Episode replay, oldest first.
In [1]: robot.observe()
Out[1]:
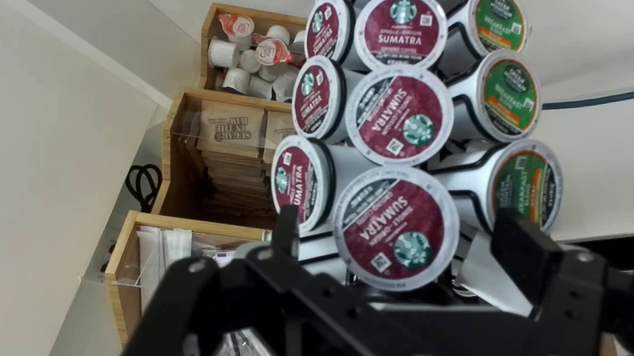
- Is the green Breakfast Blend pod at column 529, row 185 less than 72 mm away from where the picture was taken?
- no
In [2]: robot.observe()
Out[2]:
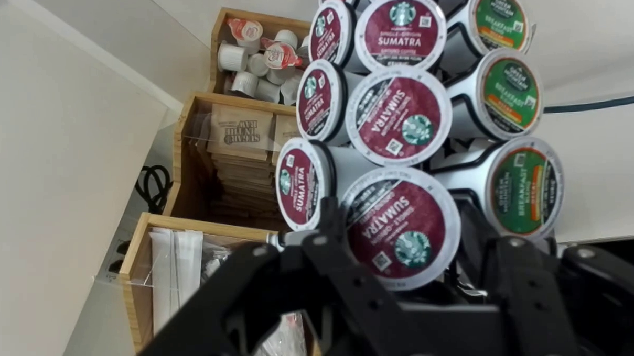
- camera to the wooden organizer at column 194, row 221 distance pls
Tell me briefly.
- Somewhere near 327 mm.
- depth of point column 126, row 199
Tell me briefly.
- Maybe 412 mm.
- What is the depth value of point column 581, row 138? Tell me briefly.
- About 559 mm from the camera.
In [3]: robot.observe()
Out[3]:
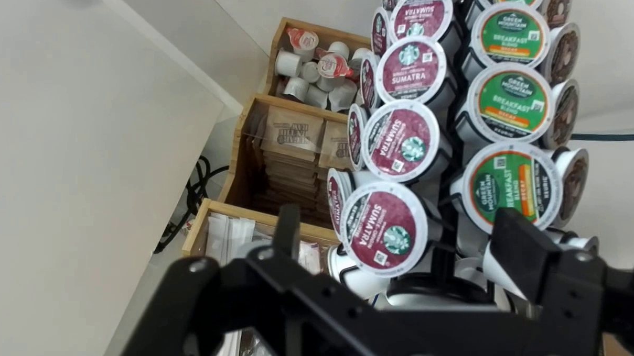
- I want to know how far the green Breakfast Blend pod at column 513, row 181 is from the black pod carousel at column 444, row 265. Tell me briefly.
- About 64 mm.
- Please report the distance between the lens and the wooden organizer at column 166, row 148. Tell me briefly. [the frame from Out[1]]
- Around 368 mm.
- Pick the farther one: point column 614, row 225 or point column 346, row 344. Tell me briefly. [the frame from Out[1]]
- Point column 614, row 225, it's more distant.
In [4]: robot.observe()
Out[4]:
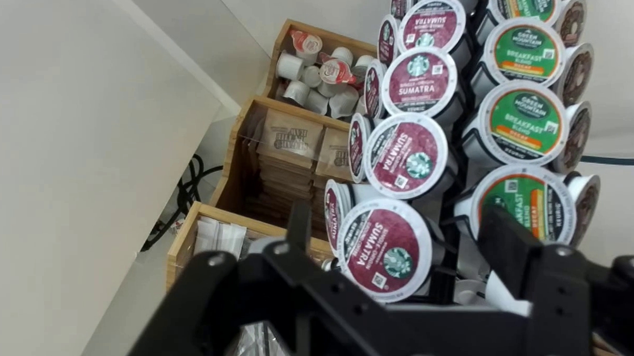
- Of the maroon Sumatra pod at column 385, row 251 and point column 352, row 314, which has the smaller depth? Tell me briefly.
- Should be point column 352, row 314.
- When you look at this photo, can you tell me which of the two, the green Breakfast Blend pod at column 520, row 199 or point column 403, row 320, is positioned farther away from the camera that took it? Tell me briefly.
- I think the green Breakfast Blend pod at column 520, row 199.
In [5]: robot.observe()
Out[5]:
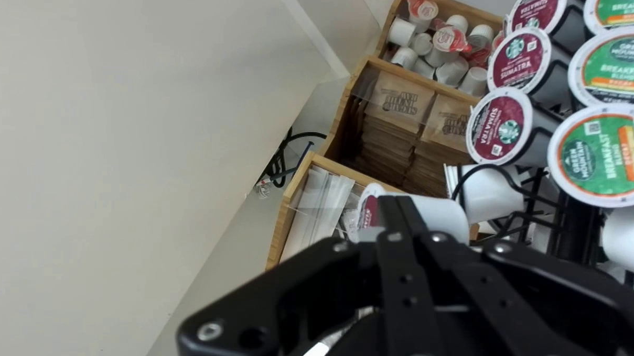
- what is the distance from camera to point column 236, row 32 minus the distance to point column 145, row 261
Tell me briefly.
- Around 59 mm deeper.
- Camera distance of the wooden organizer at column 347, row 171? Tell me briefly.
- About 360 mm from the camera.
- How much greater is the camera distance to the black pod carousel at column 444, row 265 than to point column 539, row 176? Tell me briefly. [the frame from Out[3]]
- It's 33 mm deeper.
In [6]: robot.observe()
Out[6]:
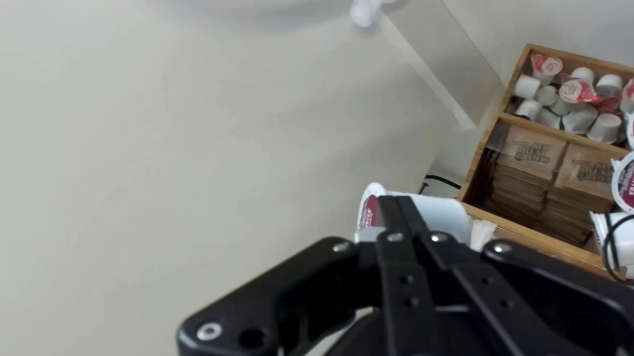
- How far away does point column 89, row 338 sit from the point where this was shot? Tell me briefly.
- About 333 mm.
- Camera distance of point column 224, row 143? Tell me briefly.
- That's 398 mm.
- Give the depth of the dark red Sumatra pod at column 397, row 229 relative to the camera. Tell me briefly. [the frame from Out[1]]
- Roughly 157 mm.
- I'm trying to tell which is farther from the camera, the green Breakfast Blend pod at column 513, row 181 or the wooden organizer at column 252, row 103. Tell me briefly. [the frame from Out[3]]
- My answer is the wooden organizer.
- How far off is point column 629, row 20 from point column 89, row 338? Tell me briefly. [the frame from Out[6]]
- Estimated: 647 mm.
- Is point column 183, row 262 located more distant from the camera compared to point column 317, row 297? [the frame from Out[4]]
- yes
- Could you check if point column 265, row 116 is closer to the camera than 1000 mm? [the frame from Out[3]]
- yes
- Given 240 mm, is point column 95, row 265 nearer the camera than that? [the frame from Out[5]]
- no
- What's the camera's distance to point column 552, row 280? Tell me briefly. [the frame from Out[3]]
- Somewhere near 97 mm.
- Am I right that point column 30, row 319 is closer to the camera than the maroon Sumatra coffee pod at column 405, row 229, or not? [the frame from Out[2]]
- no
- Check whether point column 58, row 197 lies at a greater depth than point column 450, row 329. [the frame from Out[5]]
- yes
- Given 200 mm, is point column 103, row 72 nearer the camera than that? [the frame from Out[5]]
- no
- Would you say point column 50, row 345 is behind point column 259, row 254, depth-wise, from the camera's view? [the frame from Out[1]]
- yes
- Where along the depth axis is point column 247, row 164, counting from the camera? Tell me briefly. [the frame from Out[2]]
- Somewhere near 412 mm.
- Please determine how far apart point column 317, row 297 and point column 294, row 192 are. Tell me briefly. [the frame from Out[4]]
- Roughly 379 mm.
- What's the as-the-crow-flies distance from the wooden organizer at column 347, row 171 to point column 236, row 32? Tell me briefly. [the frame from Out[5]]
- approx 196 mm
